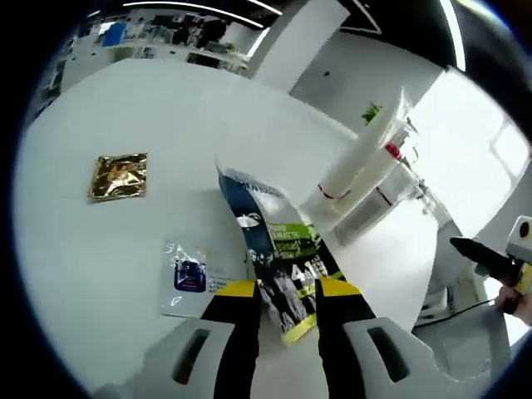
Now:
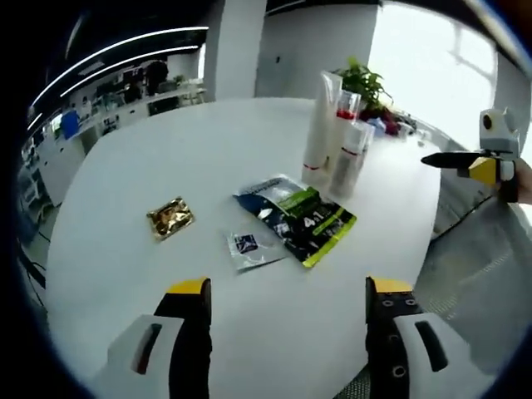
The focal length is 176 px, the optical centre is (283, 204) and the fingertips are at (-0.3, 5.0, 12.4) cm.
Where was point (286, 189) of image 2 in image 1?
[283, 208]
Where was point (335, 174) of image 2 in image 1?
[353, 215]
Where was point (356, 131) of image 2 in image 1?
[403, 177]
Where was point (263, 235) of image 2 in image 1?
[224, 266]
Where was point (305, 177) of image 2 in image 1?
[311, 203]
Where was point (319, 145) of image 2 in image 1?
[349, 172]
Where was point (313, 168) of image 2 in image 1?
[328, 195]
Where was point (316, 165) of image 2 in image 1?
[332, 194]
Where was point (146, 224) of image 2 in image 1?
[91, 171]
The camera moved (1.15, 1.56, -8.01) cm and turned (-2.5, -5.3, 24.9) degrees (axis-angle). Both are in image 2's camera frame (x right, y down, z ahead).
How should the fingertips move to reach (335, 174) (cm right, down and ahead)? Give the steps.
Match in image 1: (353, 215)
Lens distortion: small
Without the rotation = (353, 215) rotated by (2.5, 5.3, -24.9) degrees = (369, 172)
Disparity in x = 369 - 335 = 34 px
Pixels from centre = 369 - 283 = 86 px
Depth = (focal length × move right - pixels from centre × move ahead) / disparity = (176 × 1.15 - 86 × (-8.01)) / 34 = (202.4 - (-688.86)) / 34 = 891.26 / 34 = 26.2 cm
Right of the camera ≈ 8.0 cm
Down from the camera ≈ -4.8 cm
From the fingertips = (right, down, depth) - fingertips = (8.0, -4.8, 26.2) - (-0.3, 5.0, 12.4) = (8.3, -9.8, 13.8) cm
Between the fingers? no
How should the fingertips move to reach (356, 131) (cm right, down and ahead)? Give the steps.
Match in image 1: (403, 177)
Lens distortion: too large to triangulate
Depth ≈ 21.6 cm
Right of the camera ≈ 10.1 cm
Down from the camera ≈ -10.2 cm
From the fingertips = (right, down, depth) - fingertips = (10.1, -10.2, 21.6) - (-0.3, 5.0, 12.4) = (10.4, -15.2, 9.2) cm
Between the fingers? no
